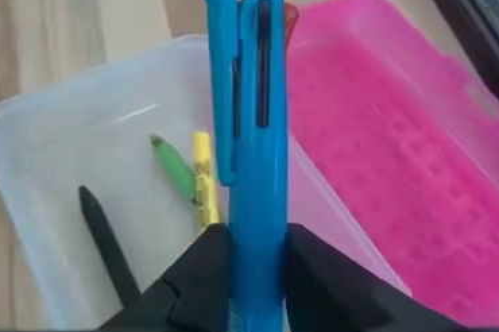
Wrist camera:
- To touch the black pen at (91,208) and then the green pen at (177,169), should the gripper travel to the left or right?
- Right.
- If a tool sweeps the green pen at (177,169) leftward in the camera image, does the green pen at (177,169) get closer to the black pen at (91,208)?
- Yes.
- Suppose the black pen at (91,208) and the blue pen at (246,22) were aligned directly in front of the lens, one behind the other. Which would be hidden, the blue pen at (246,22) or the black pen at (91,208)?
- The black pen.
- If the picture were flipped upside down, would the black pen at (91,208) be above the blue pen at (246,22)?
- Yes.
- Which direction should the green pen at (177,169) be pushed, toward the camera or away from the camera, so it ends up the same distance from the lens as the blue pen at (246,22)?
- Toward the camera.
